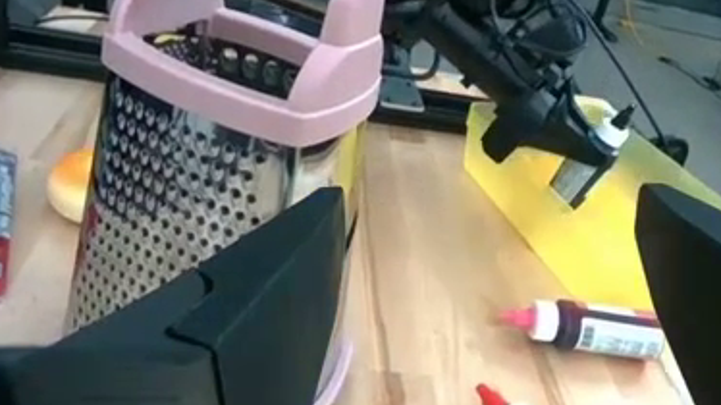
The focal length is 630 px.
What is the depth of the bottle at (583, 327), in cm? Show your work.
Actual size ≈ 3.2 cm
Opposite edges: (580, 349), (587, 303)
Size in pixels = sqrt((587 - 580)^2 + (349 - 303)^2) = 47 px
Distance = focal length * actual size / size in pixels = 630 * 3.2 / 47 = 42.9 cm
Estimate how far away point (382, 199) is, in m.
0.576
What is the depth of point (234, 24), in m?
0.324
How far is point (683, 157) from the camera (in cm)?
79.7
